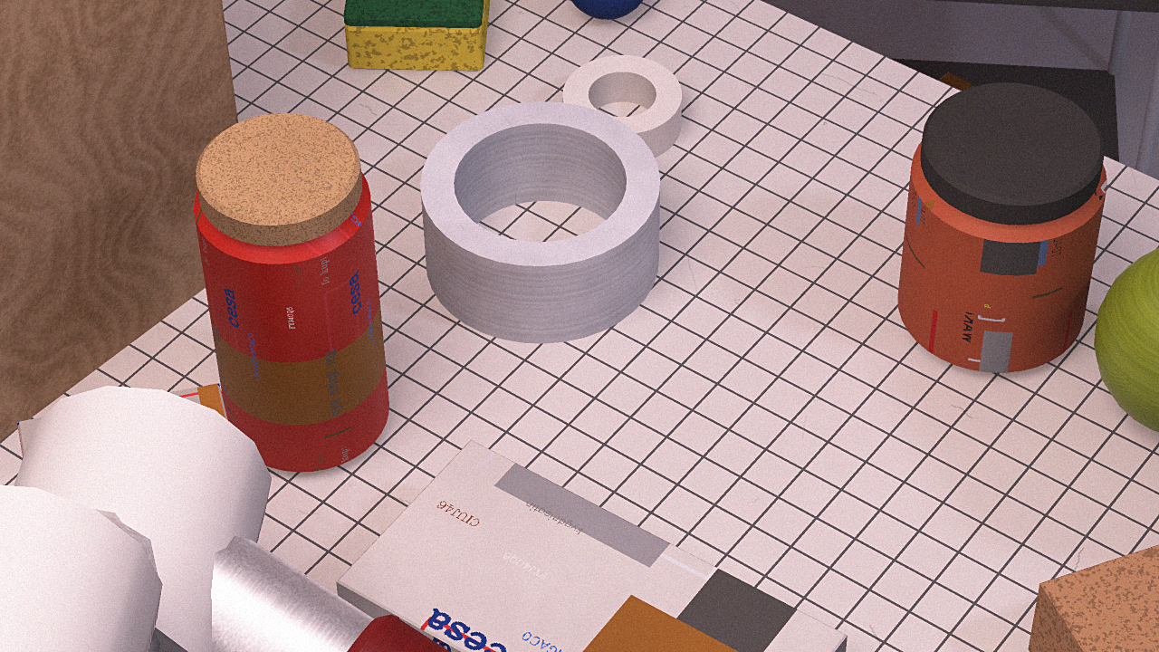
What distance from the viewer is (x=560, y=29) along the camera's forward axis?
135.8 cm

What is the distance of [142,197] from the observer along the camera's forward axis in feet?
3.840

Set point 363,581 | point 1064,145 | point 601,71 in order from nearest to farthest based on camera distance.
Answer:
point 363,581 < point 1064,145 < point 601,71

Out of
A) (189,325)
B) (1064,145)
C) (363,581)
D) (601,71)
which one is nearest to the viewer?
(363,581)

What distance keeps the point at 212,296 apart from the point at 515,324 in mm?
157

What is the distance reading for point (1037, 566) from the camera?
1.122m

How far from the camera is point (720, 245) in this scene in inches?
49.30

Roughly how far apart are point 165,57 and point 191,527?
15.85 inches

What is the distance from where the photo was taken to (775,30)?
1.356 m

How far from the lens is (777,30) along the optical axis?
1.356 meters

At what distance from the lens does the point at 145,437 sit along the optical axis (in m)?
0.787

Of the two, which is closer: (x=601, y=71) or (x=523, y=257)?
(x=523, y=257)

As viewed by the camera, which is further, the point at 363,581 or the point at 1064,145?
the point at 1064,145

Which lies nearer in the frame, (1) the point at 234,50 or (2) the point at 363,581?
(2) the point at 363,581

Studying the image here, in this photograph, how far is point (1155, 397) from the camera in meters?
1.128

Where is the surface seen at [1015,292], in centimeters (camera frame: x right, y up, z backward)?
(18.2, 1.4, -115.2)

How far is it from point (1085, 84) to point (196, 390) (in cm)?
154.6

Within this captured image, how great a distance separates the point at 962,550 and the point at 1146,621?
4.02 inches

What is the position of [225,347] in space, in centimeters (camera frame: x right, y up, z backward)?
(-14.3, -0.9, -111.6)

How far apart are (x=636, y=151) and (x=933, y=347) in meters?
0.158

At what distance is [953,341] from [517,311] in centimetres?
18.8

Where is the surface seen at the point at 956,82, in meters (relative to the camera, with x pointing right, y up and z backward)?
(0.325, 0.210, -2.382)

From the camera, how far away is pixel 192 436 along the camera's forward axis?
0.794 meters
